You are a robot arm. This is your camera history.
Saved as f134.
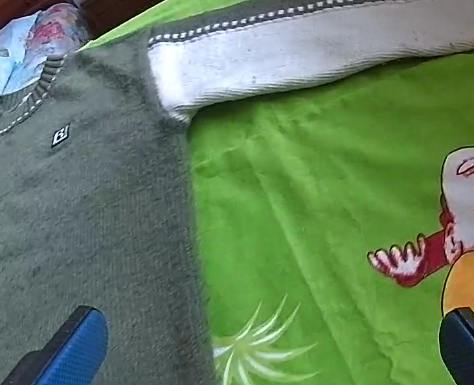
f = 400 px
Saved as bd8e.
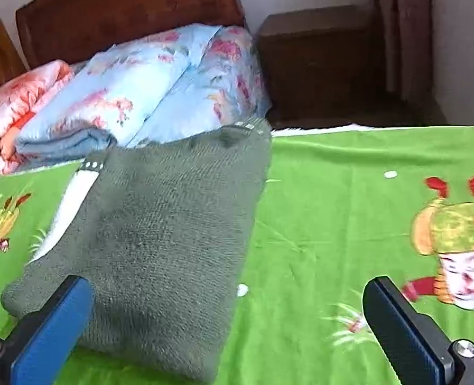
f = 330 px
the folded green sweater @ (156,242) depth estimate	230mm
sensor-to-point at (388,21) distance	1105mm
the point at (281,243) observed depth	290mm
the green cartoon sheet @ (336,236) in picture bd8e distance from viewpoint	279mm
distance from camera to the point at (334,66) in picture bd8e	1344mm
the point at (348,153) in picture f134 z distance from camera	234mm
